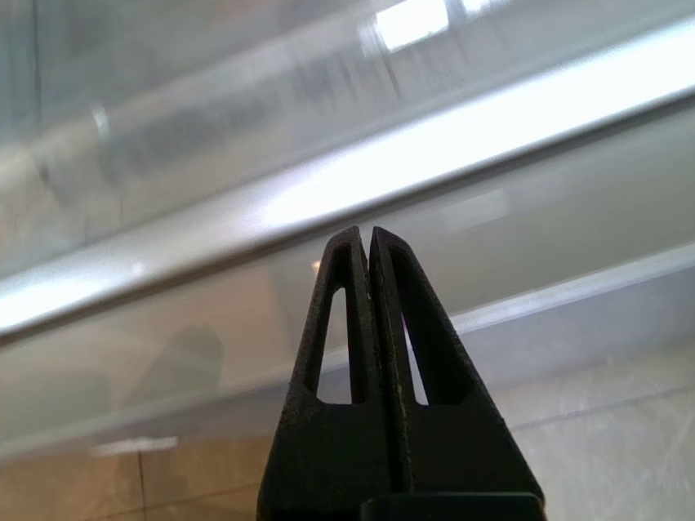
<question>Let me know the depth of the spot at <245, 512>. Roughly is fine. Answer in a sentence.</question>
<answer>Seen from the camera, the spot at <245, 512> lies at a depth of 41 inches.</answer>
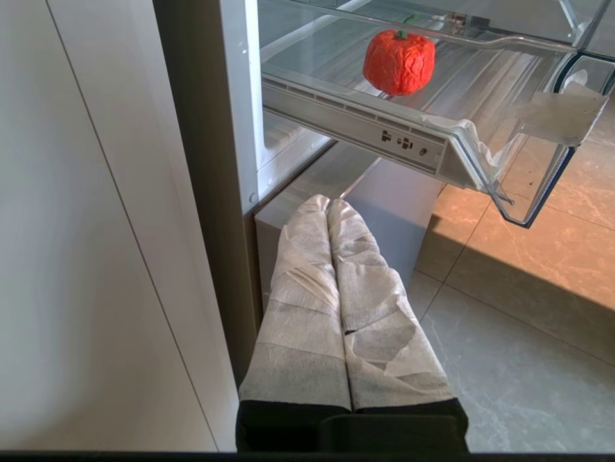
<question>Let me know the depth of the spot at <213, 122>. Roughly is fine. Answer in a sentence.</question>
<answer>Seen from the camera, the spot at <213, 122> lies at a depth of 14 inches.</answer>
